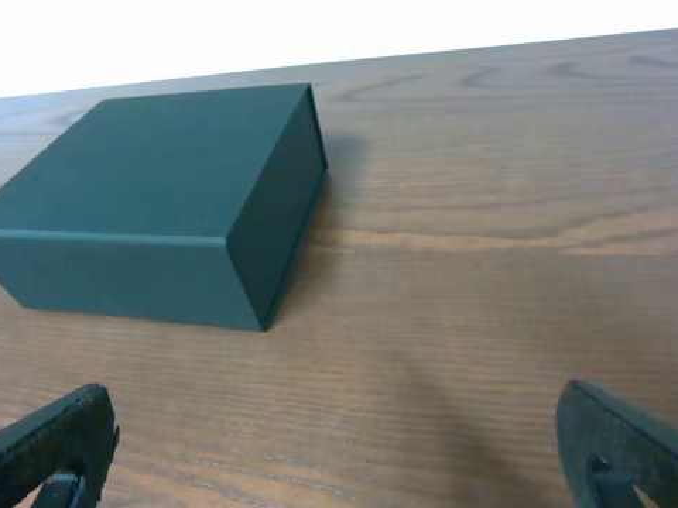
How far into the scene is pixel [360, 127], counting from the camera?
About 45.9 cm.

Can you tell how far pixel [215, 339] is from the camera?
I'd say 29.7 cm.

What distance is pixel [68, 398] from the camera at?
Somewhere near 8.3 cm.

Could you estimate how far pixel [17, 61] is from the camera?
I'd estimate 71.3 cm.

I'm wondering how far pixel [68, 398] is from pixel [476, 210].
I get 31.0 cm.

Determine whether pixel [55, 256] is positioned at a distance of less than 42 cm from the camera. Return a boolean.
true

